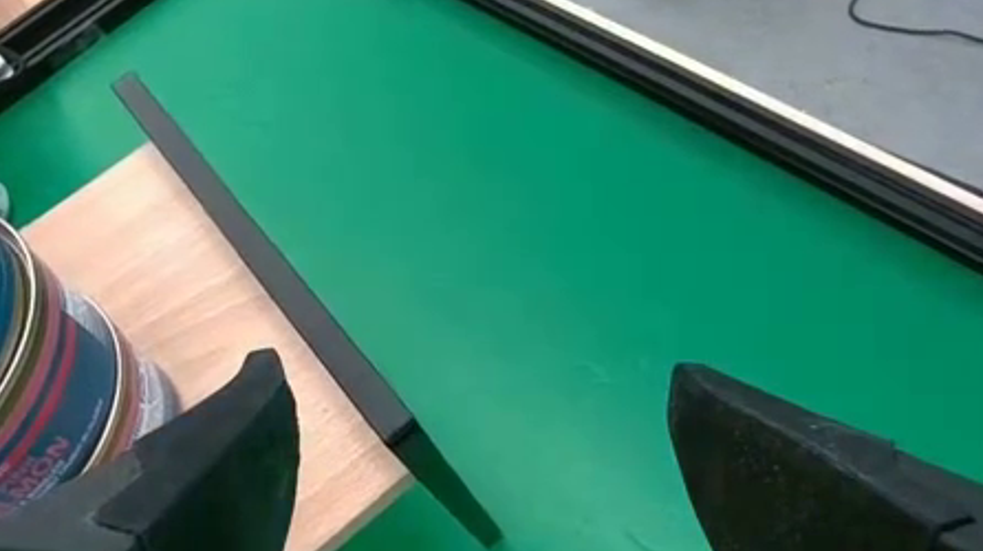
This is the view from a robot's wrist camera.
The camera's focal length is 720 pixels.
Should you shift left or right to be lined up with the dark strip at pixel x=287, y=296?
Left.

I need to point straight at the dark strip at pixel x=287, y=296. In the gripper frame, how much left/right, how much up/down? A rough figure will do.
Left by 5 centimeters, then down by 3 centimeters.

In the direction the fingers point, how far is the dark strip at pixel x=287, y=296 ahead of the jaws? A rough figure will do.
Roughly 11 centimeters.

